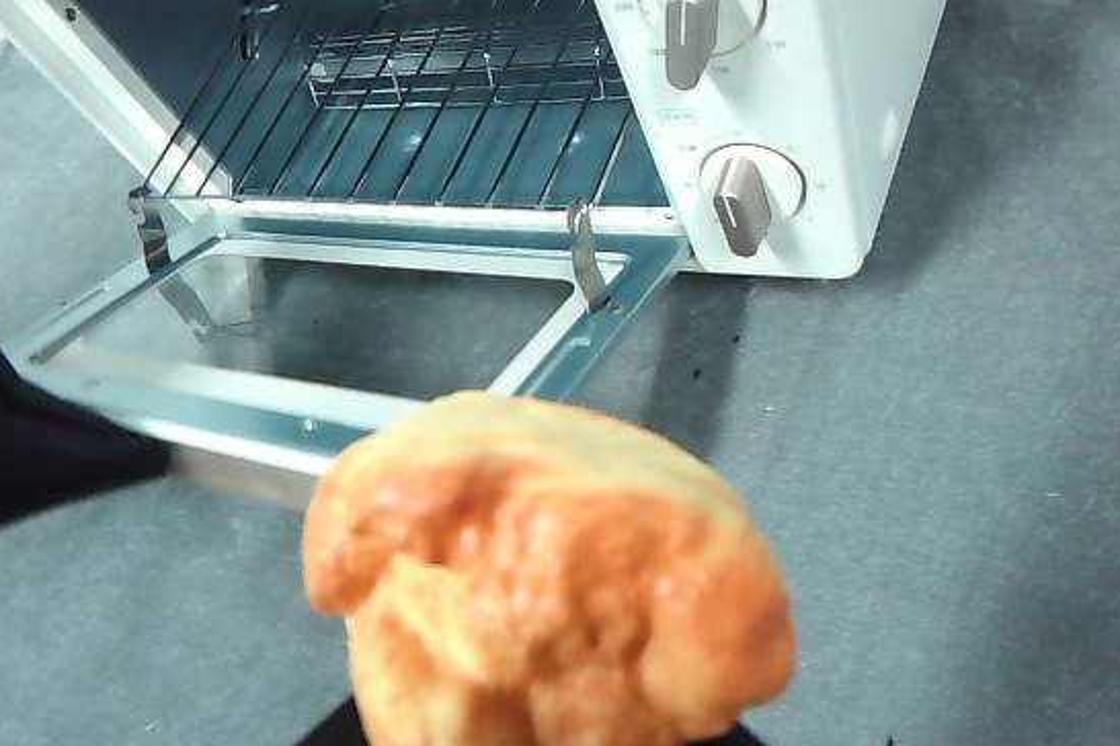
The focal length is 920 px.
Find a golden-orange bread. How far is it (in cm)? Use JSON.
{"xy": [548, 619], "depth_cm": 8.0}
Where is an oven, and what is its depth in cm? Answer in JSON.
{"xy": [835, 87], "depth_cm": 27.6}
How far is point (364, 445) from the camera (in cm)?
9.3
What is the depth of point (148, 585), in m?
0.45
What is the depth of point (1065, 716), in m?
0.28
